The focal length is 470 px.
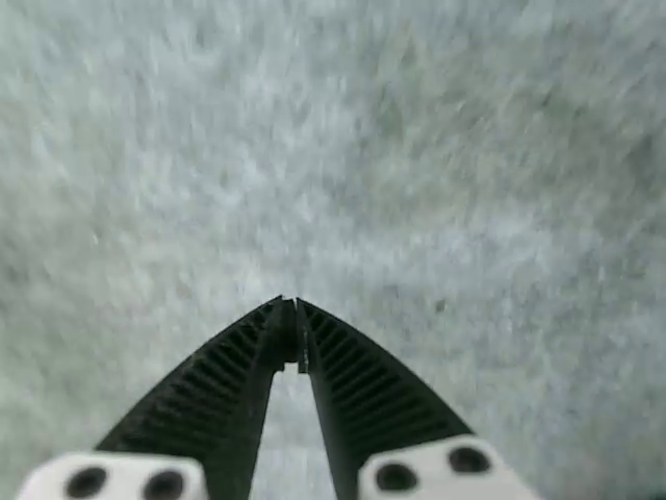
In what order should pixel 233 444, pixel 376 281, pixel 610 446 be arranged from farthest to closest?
pixel 610 446 → pixel 376 281 → pixel 233 444

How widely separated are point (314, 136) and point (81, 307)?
97mm

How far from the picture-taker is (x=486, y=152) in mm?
125

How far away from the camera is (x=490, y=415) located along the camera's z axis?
0.595 feet

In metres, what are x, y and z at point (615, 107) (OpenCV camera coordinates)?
(0.071, -0.033, 0.116)

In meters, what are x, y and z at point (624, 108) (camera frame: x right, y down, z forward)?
(0.073, -0.033, 0.116)

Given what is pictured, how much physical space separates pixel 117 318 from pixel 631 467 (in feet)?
0.689

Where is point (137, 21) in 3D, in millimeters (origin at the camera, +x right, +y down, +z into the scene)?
(-44, -52, 112)

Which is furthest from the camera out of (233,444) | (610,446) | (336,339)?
(610,446)

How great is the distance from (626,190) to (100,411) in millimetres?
196

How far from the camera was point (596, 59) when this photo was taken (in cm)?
11.0

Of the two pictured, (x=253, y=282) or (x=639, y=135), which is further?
(x=253, y=282)

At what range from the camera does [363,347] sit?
0.110 m

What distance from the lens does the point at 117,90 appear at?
121mm

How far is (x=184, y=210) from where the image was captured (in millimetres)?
138

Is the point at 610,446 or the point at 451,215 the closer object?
the point at 451,215

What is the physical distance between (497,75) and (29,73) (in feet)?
0.380

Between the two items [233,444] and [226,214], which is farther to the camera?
[226,214]

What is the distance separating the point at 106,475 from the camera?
0.073 metres

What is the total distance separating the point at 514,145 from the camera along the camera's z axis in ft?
0.405

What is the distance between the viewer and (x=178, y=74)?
0.118 metres

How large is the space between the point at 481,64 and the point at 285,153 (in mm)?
53
